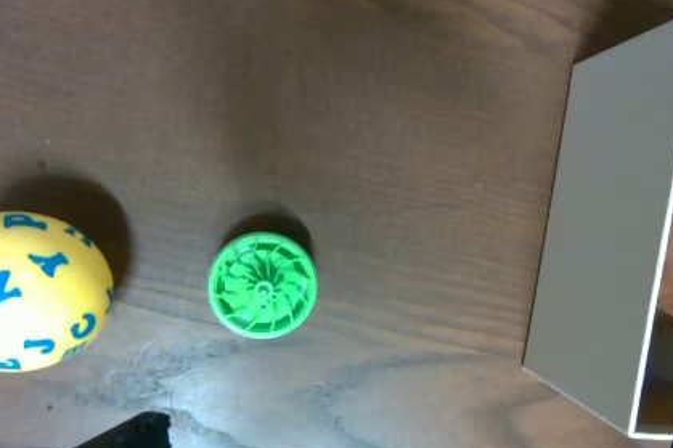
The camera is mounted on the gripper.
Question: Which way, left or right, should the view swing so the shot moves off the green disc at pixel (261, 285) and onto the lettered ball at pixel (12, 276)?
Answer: left

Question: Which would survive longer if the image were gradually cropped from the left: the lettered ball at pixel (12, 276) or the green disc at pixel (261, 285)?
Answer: the green disc

